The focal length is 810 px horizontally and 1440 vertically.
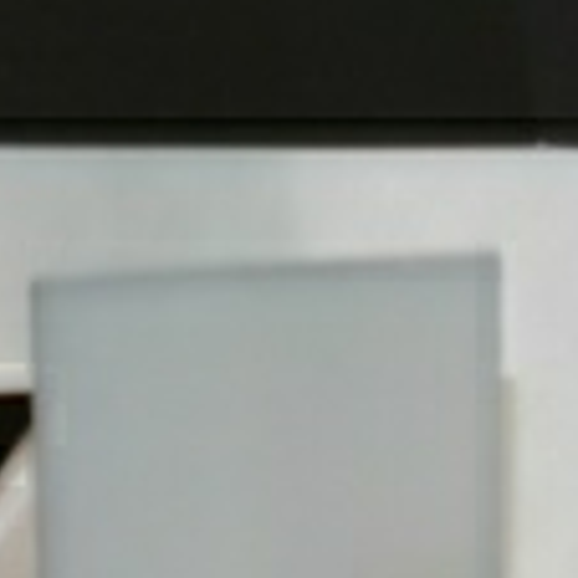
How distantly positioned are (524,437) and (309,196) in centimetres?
4.2

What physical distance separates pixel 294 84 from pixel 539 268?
4.8 cm

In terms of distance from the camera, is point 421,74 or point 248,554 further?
point 421,74

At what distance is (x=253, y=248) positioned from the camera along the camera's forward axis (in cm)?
12.5

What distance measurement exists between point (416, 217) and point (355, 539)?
0.120 ft

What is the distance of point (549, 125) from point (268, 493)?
89 millimetres

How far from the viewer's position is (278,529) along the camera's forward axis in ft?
0.344

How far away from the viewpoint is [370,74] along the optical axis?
159 millimetres

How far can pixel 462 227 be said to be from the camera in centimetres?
13.3

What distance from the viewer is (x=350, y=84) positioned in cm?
15.8

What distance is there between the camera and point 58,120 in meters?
0.146

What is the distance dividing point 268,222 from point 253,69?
0.033 metres

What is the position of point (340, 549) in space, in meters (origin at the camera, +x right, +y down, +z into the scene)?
(0.007, 0.019, 0.106)

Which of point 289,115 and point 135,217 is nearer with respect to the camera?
point 135,217

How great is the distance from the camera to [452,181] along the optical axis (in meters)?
0.132

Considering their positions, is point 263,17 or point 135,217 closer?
point 135,217

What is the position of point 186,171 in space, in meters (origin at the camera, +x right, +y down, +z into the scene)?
(-0.016, -0.010, 0.122)

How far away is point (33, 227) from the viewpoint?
0.117 meters

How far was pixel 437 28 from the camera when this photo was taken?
16.1 centimetres

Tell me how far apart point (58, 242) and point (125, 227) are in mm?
10

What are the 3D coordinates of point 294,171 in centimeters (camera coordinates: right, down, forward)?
(0.1, -1.0, 12.6)
